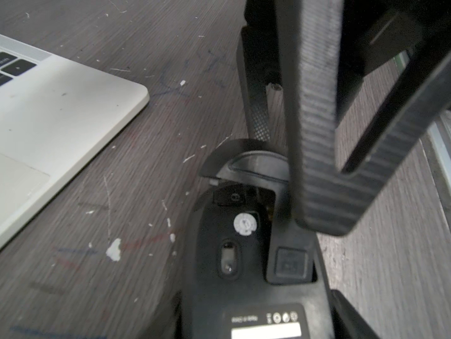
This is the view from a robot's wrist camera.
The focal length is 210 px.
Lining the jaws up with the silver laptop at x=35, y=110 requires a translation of 14.5 cm left and 6.5 cm up.
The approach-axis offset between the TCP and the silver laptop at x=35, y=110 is 8.4 cm.
